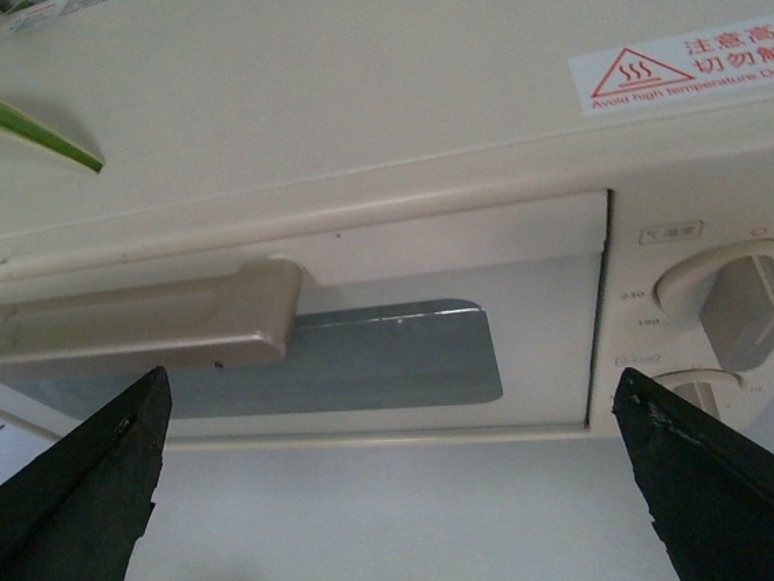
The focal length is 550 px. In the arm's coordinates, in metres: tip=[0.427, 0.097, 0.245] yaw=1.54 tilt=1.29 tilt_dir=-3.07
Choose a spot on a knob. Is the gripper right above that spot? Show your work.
Knob: pixel (733, 299)
Spot straight below the gripper: (380, 383)
Error right in the picture ≈ 0.080 m
Error up in the picture ≈ 0.032 m
Picture right, in the arm's axes = (cos(yaw), sin(yaw)) = (cos(1.54), sin(1.54)) = (0.031, 1.000)
Picture up, in the arm's axes = (-sin(yaw), cos(yaw)) = (-1.000, 0.031)
Move = error right × picture right + error up × picture up = 0.080 × (0.031, 1.000) + 0.032 × (-1.000, 0.031) = (-0.030, 0.081) m
Target = tip + move = (0.427, 0.097) + (-0.030, 0.081) = (0.397, 0.178) m
Distance to move = √((-0.030)² + 0.081²) = 0.086 m
Lined up (within 0.02 m)? 0.086 ≥ 0.02, so no
